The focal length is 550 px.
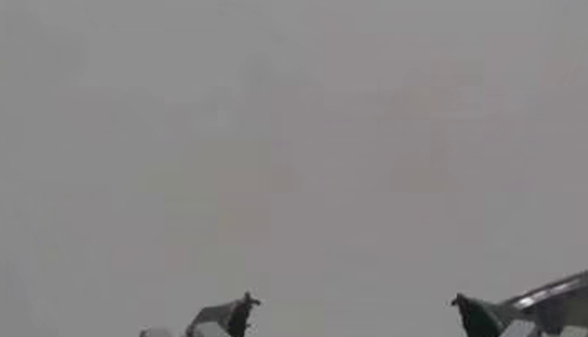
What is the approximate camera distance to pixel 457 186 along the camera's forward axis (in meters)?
0.64

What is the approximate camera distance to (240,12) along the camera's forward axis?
643mm

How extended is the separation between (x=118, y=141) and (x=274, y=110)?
181 mm

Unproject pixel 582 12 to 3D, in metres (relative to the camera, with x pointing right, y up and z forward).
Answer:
(0.353, 0.191, 0.650)

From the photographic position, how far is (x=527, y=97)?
0.65 meters

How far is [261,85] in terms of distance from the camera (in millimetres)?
640

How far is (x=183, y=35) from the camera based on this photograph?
25.24 inches

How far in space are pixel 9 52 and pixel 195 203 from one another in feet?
0.89

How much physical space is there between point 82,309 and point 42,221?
0.357ft

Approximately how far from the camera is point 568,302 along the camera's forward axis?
0.46 m

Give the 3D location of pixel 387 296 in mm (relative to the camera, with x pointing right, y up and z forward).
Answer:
(110, -149, 630)

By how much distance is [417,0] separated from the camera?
0.65 metres

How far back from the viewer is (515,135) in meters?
0.64

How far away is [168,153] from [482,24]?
40.1 cm

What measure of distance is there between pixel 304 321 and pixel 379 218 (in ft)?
0.48

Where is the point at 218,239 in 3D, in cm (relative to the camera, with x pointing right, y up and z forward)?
(-8.6, -8.2, 63.1)

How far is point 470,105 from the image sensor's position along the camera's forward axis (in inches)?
25.34

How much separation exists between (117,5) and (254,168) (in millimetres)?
244
